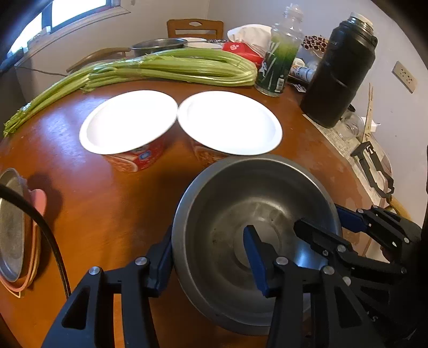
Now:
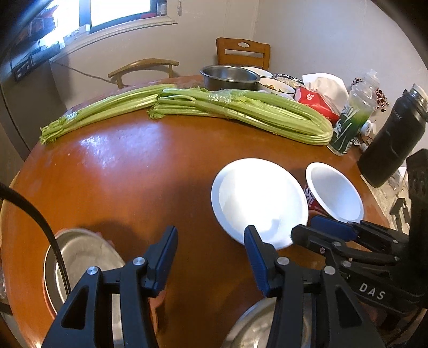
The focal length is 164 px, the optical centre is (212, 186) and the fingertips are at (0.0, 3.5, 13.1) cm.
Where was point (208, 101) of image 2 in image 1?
[125, 67]
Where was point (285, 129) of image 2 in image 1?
[198, 74]
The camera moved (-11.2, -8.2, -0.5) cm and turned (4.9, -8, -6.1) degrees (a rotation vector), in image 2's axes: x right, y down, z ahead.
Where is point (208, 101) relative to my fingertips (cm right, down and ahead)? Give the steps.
Same point in image 1: (125, 67)
Lens distortion: too large to triangulate
Depth ≈ 29.6 cm
Right of the camera ≈ -0.9 cm
Down from the camera ≈ -17.1 cm
Offset = (right, down, depth) - fingertips = (-0.9, -17.1, 29.6) - (0.0, 3.5, 13.1) = (-0.9, -20.6, 16.5) cm
Between the fingers? no
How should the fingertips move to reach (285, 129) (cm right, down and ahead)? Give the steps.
Same point in image 1: (198, 74)
Lens distortion: too large to triangulate
Depth ≈ 29.4 cm
Right of the camera ≈ 14.6 cm
Down from the camera ≈ -11.7 cm
Offset = (right, down, depth) - fingertips = (14.6, -11.7, 29.4) - (0.0, 3.5, 13.1) = (14.6, -15.2, 16.3) cm
Between the fingers? no
